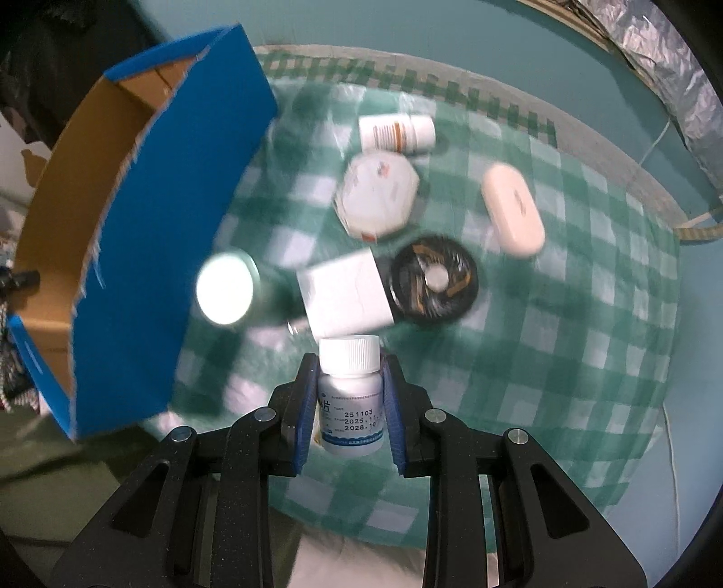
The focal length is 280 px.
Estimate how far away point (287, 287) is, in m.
0.22
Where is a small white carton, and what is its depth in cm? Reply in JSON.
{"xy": [345, 294], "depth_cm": 18.9}
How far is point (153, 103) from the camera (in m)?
0.20
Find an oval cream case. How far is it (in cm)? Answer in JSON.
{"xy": [513, 208], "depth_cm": 18.6}
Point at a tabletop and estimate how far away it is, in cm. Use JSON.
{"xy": [564, 385], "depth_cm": 18.6}
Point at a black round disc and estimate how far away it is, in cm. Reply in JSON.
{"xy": [436, 278], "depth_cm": 18.4}
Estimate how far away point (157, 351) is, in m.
0.18
